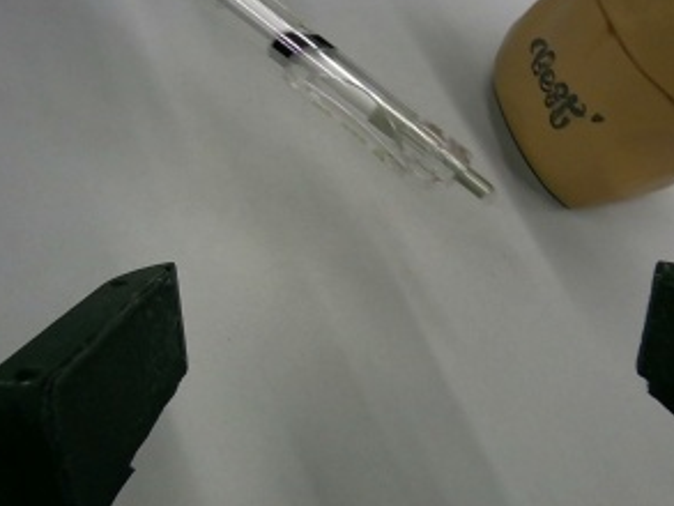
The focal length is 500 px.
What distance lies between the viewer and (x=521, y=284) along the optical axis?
0.17 metres

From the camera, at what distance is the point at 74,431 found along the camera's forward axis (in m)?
0.06

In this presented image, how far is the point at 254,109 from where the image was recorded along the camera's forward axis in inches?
6.82

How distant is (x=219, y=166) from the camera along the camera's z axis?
16.2 cm

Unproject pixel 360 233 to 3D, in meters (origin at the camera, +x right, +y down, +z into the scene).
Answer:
(0.008, -0.006, 0.163)

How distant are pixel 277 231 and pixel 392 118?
2.18 inches

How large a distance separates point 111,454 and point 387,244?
0.355ft

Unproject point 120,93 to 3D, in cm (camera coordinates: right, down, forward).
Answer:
(-7.0, -5.2, 16.6)

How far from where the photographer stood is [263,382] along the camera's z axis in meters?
0.14

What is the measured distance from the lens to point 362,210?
16.6 cm

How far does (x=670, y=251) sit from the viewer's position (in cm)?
18.5

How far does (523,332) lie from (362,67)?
0.372ft

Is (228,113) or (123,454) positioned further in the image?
(228,113)

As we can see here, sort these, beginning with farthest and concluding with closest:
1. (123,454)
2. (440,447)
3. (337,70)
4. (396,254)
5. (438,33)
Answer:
(438,33) > (396,254) > (440,447) > (337,70) > (123,454)

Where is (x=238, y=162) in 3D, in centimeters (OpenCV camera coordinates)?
(-3.2, -3.0, 16.4)

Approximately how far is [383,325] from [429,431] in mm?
33

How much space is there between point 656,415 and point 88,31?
0.752 ft

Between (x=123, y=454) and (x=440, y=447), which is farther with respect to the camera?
(x=440, y=447)

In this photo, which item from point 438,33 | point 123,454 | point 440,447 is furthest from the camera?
point 438,33

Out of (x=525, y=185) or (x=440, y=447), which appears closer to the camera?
(x=440, y=447)

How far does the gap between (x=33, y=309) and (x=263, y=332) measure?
6.0cm

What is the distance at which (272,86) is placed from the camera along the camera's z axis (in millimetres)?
178

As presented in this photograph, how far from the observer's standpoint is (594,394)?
0.16m
